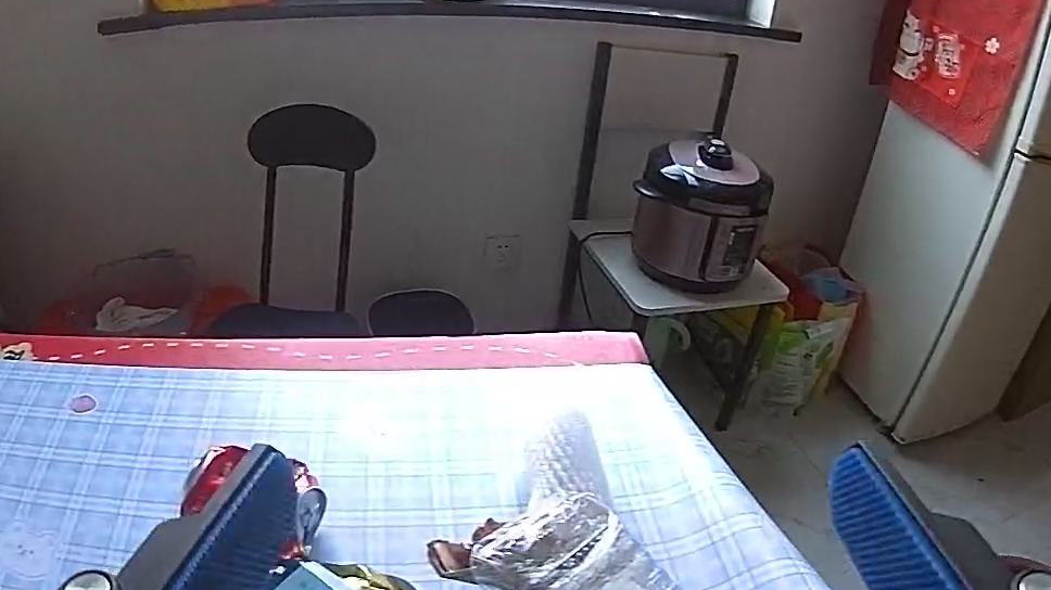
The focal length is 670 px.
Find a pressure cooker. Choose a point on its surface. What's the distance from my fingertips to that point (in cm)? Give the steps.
Where the fingertips would meet: at (565, 441), depth ≈ 13.1 cm
Pressure cooker: at (700, 194), depth ≈ 124.8 cm
Ahead = object depth − fingertip depth = 124.8 − 13.1 = 111.7 cm
Right of the fingertips ≈ 25.4 cm
Down from the fingertips ≈ -17.2 cm
Straight-line distance = √(ahead² + right² + down²) = √(111.7² + 25.4² + (-17.2)²) = 115.8 cm
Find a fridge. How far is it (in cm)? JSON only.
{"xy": [959, 248], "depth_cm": 140.0}
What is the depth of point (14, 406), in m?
0.47
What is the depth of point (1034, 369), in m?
1.66
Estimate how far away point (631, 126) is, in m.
1.54
